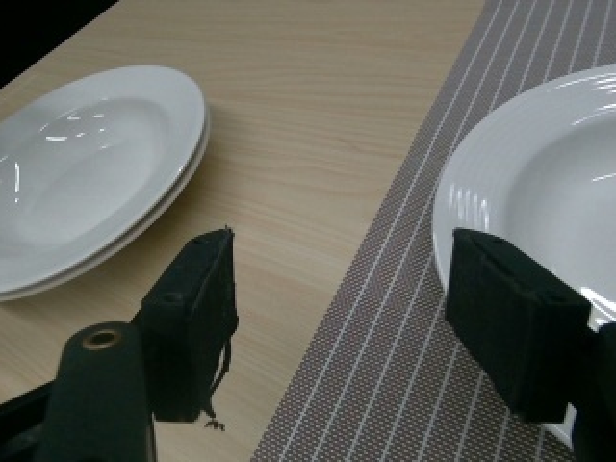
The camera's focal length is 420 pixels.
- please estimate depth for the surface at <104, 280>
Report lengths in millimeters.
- 264 millimeters.
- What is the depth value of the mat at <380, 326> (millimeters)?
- 202 millimeters.
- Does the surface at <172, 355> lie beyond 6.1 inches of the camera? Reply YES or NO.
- NO.
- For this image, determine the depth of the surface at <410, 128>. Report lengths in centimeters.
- 28.2 centimeters.
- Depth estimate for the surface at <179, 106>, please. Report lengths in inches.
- 11.5 inches.
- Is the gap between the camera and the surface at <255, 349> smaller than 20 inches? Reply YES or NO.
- YES.
